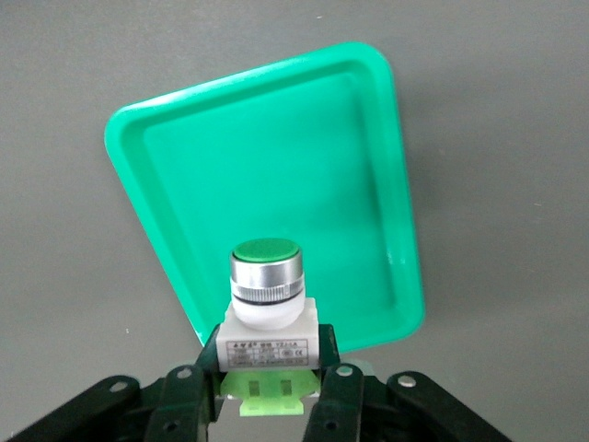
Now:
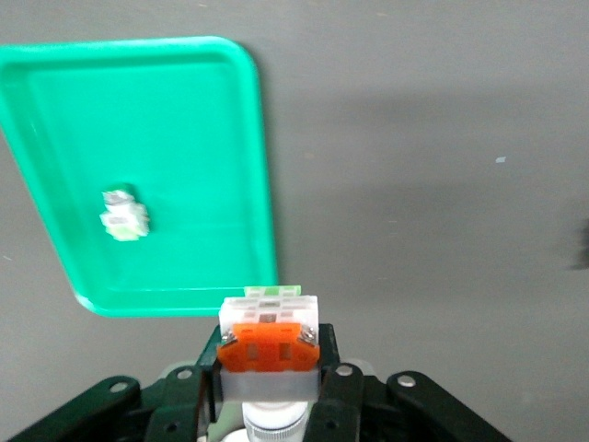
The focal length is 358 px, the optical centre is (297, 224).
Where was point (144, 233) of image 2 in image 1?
hidden
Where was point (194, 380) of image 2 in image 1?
on the gripper
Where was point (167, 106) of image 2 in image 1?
[287, 132]
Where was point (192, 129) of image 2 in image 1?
[315, 150]
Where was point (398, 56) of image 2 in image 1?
[532, 21]
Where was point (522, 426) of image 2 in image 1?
out of view
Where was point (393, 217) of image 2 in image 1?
[538, 199]
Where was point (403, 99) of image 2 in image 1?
[540, 67]
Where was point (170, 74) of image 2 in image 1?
[289, 96]
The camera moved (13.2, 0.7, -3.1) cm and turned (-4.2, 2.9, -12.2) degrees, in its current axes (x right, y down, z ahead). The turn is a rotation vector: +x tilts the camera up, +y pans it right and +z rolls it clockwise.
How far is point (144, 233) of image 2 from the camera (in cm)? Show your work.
In image 1: hidden, so can't triangulate
Depth by eye ≈ 43.0 cm
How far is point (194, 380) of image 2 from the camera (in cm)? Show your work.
In image 1: it moves with the camera, so can't triangulate
Depth by eye ≈ 11.3 cm
